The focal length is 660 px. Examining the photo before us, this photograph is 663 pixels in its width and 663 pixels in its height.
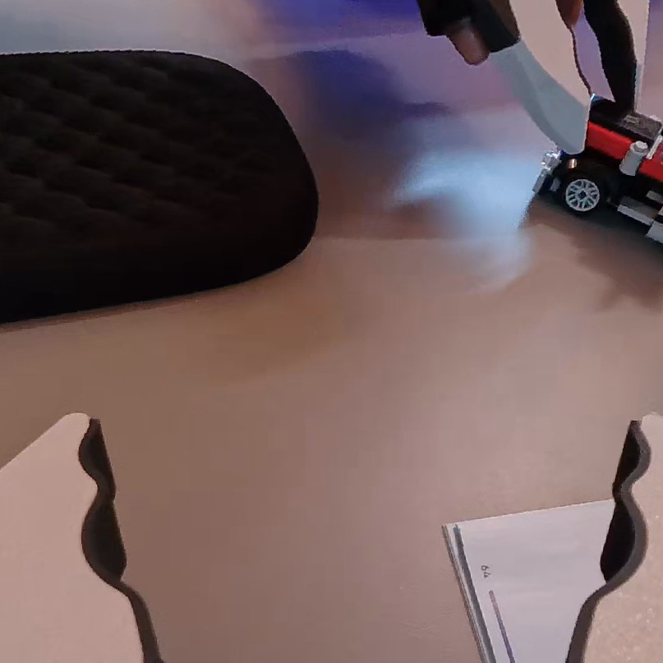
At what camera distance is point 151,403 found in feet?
0.699

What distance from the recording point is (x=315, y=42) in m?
0.374

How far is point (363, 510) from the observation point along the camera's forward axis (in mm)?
194

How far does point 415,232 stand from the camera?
284 mm
